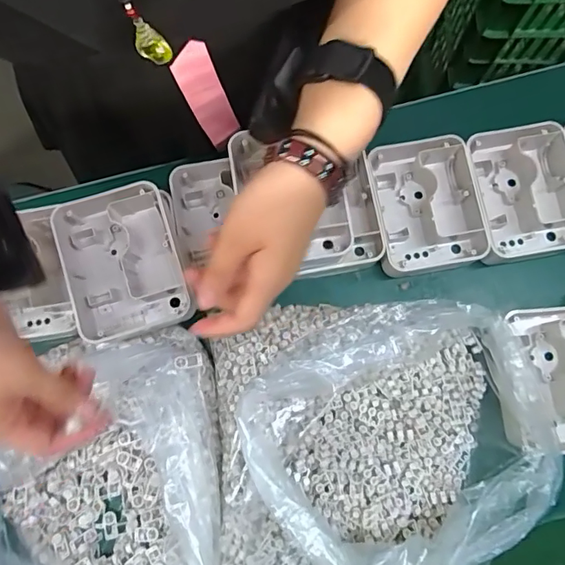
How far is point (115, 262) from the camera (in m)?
0.405
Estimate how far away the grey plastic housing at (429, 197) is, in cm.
47.0
